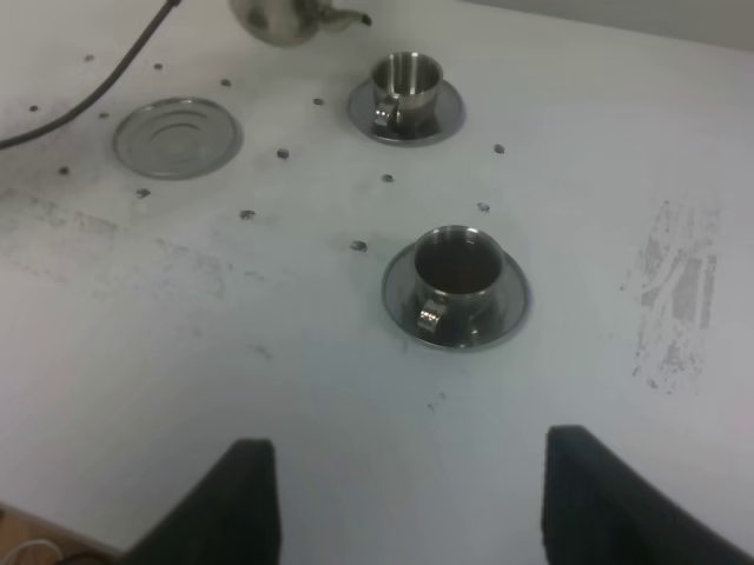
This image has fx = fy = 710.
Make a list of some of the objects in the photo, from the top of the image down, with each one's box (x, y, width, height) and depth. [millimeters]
1. metal cup: [370, 52, 73, 79], 581 mm
2. metal saucer: [348, 81, 117, 66], 589 mm
3. metal saucer: [113, 98, 130, 82], 570 mm
4. metal cup: [414, 226, 91, 107], 441 mm
5. metal saucer: [382, 245, 149, 106], 441 mm

